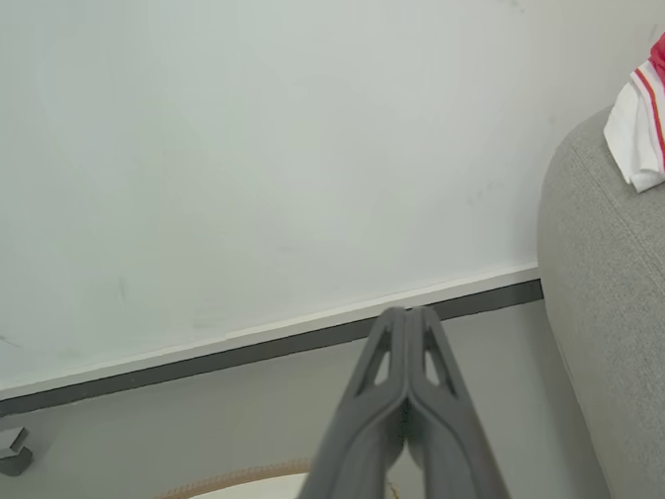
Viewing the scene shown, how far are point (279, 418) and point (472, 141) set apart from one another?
49.1cm

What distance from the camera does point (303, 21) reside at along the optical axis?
0.556 meters

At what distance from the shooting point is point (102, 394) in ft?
3.135

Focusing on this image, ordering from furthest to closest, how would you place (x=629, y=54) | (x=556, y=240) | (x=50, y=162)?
1. (x=50, y=162)
2. (x=629, y=54)
3. (x=556, y=240)

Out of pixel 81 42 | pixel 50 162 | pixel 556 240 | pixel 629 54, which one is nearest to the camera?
pixel 556 240

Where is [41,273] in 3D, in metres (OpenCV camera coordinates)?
(-0.443, 0.039, 0.807)

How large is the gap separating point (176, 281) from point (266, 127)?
297mm

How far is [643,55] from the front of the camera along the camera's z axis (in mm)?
513

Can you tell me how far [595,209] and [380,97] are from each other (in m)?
0.322

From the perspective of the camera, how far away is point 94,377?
0.916 m

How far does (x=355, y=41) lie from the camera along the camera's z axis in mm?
559

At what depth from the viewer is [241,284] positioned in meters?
0.773

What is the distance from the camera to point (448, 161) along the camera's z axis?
24.27 inches

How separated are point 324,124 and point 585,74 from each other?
317 mm

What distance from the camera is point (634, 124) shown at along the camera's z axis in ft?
1.094

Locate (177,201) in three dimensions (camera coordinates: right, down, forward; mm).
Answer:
(-209, -64, 705)

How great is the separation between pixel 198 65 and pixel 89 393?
66.7 cm

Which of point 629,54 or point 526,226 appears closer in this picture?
point 629,54

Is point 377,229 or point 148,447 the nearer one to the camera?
point 377,229

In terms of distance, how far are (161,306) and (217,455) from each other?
254 millimetres

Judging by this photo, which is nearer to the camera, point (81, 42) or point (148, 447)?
point (81, 42)

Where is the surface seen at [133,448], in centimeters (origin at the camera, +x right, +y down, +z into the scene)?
(-32.1, 32.3, 80.7)

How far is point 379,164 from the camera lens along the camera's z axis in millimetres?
633
